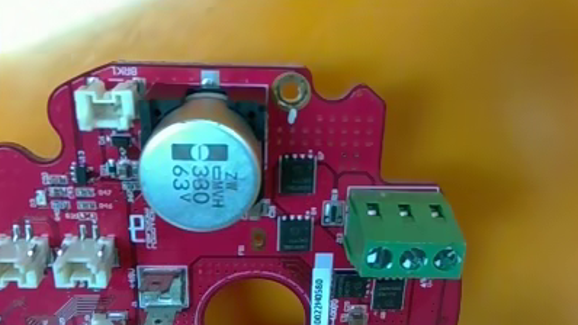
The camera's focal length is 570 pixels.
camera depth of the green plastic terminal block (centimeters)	9
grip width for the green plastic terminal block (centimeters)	2
